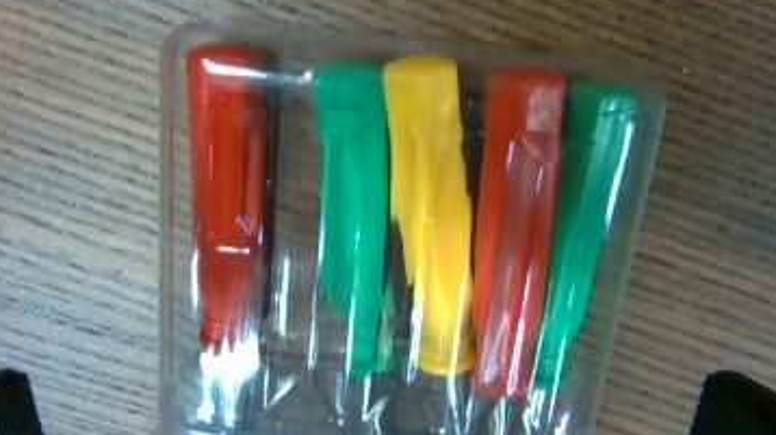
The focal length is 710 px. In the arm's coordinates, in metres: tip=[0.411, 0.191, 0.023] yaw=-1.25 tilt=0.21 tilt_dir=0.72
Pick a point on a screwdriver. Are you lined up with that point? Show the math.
Screwdriver: pixel (430, 200)
Going straight down, the gripper lands at: (377, 317)
Gap right in the picture ≈ 0.009 m
Gap up in the picture ≈ 0.022 m
Picture right, in the arm's axes = (cos(yaw), sin(yaw)) = (cos(-1.25), sin(-1.25)) = (0.315, -0.949)
Picture up, in the arm's axes = (-sin(yaw), cos(yaw)) = (0.949, 0.315)
Move = gap right × picture right + gap up × picture up = 0.009 × (0.315, -0.949) + 0.022 × (0.949, 0.315) = (0.024, -0.002) m
Target = tip + move = (0.411, 0.191) + (0.024, -0.002) = (0.435, 0.189) m
Length of the move = √(0.024² + (-0.002)²) = 0.024 m
Lined up (within 0.02 m)? 0.024 ≥ 0.02, so no
